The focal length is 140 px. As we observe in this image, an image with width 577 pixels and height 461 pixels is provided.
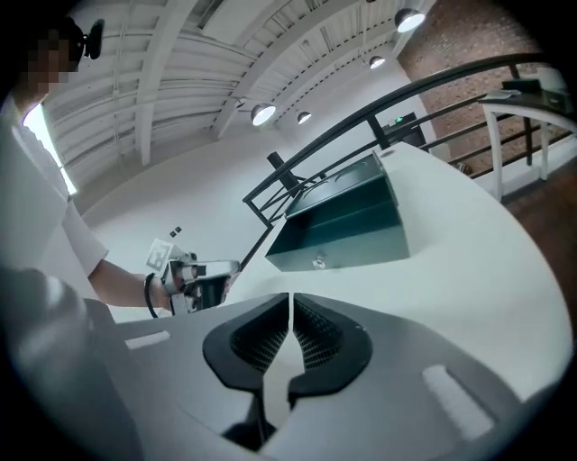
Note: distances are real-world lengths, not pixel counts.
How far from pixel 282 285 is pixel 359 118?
0.987 meters

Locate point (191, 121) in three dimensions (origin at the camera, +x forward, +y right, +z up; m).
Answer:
(2.290, -2.319, 2.543)

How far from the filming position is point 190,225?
8.046 feet

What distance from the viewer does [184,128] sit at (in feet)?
7.586

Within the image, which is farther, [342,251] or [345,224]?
[345,224]

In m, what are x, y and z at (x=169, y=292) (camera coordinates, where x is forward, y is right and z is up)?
(0.190, -0.222, -0.118)

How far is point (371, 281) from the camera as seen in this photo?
0.159m

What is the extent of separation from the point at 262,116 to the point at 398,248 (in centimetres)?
310.0

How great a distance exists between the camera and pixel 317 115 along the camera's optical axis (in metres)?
3.864

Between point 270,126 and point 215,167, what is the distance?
9.832 feet

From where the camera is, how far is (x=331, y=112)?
361.2 cm

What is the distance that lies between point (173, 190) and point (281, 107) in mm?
4346

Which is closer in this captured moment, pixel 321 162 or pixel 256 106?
pixel 256 106

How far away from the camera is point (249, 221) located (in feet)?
10.851

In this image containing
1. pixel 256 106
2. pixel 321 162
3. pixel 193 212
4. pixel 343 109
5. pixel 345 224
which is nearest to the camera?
pixel 345 224

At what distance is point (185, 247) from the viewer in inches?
90.94

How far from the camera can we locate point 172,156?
7.754 ft
